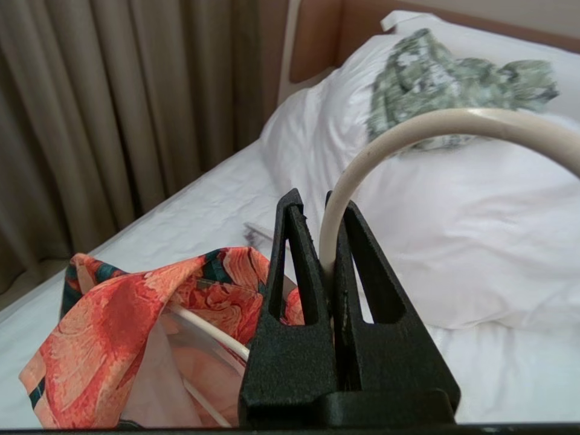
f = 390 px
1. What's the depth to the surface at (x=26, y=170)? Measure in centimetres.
144.5 centimetres
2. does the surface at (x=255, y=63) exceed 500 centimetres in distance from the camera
no
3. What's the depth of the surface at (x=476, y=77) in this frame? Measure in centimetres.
91.0 centimetres
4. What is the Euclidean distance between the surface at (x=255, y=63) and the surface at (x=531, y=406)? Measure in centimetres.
174.9 centimetres
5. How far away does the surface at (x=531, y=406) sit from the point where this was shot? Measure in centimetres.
76.3 centimetres
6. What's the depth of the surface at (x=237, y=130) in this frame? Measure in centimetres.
211.4 centimetres
